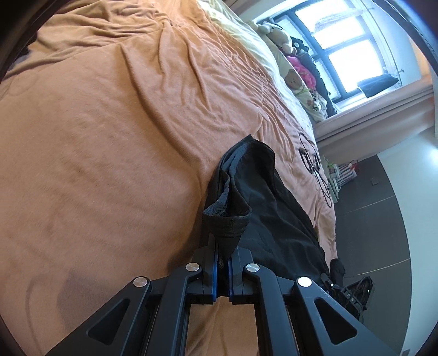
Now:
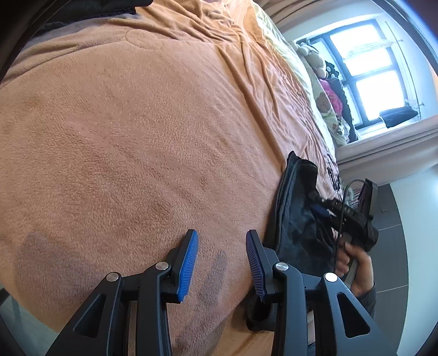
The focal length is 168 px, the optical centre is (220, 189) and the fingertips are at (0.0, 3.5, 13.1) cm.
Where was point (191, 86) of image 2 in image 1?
[50, 116]
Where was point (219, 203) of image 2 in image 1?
[69, 250]
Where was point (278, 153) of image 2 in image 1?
[185, 154]
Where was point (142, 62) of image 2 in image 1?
[10, 114]
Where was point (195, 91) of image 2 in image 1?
[53, 121]
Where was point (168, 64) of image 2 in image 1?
[34, 102]
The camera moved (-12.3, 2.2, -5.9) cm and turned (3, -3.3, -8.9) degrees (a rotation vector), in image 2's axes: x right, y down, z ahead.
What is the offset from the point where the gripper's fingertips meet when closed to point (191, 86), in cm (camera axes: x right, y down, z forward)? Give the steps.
Match in image 1: (50, 116)
Lens distortion: too large to triangulate
Depth by eye ≈ 16.5 cm
Right of the camera ≈ -3.4 cm
Down from the camera ≈ -11.9 cm
Offset = (right, down, depth) − fingertips = (-3.4, -11.9, 16.5) − (0.0, 3.5, 13.1) = (-3.4, -15.4, 3.4) cm
Between the fingers? no
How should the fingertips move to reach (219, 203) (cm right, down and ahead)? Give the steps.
Match in image 1: (69, 250)
Lens distortion: too large to triangulate
Depth by eye ≈ 15.3 cm
Right of the camera = (x − centre x) × depth / focal length = (219 − 220) × 15.3 / 168 = -0.1 cm
Down from the camera = (y − centre y) × depth / focal length = (203 − 189) × 15.3 / 168 = 1.3 cm
Offset = (right, down, depth) − fingertips = (-0.1, 1.3, 15.3) − (0.0, 3.5, 13.1) = (-0.1, -2.2, 2.2) cm
Between the fingers? no
